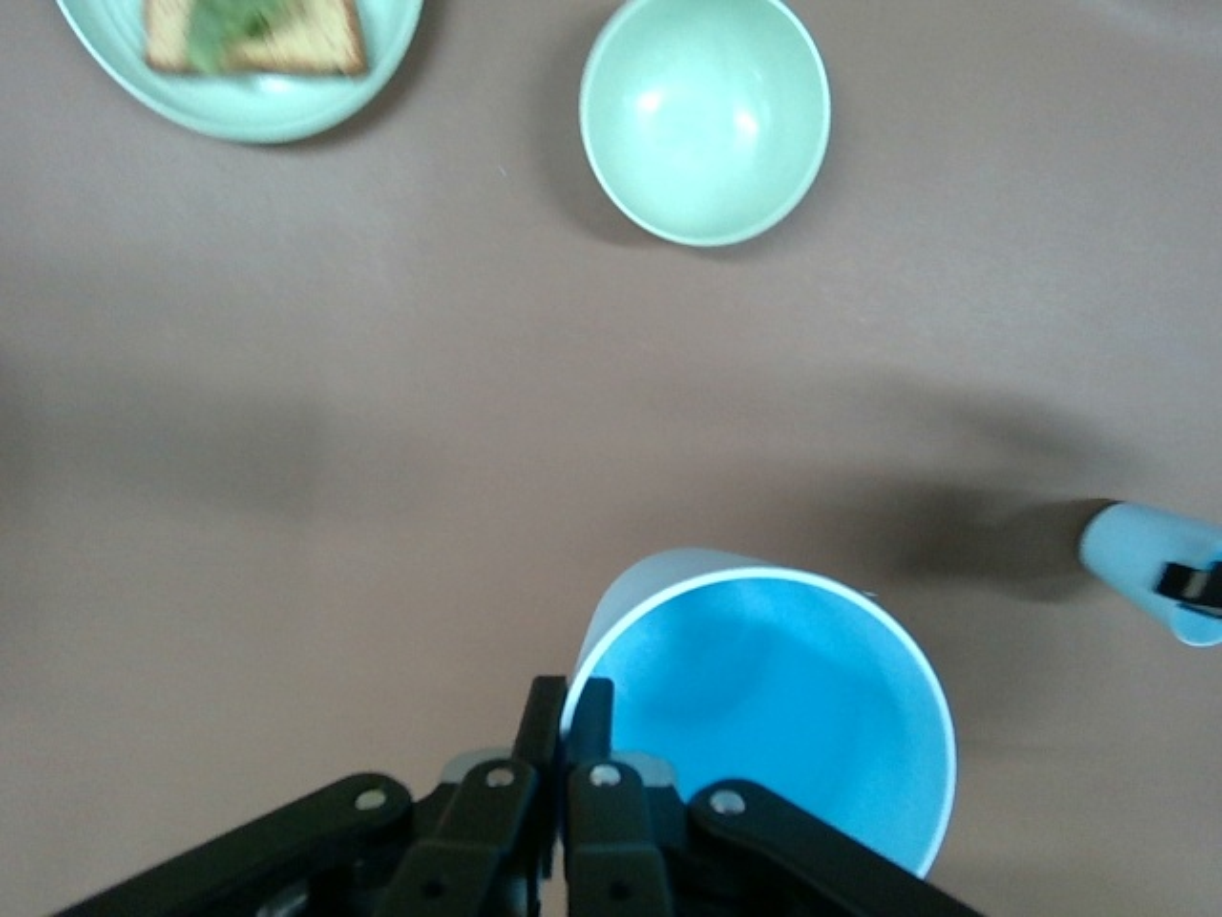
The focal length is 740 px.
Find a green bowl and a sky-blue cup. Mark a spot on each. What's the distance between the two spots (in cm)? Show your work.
Green bowl: at (707, 115), depth ≈ 43.4 cm
Sky-blue cup: at (766, 734), depth ≈ 20.1 cm
Difference in the image plane ≈ 28.0 cm
Depth difference = 43.4 - 20.1 = 23.3 cm
Distance = sqrt(difference in the image plane^2 + depth difference^2) = sqrt(28.0^2 + 23.3^2) = 36.4 cm
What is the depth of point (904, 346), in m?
0.488
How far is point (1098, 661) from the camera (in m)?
0.558
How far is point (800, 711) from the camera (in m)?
0.195
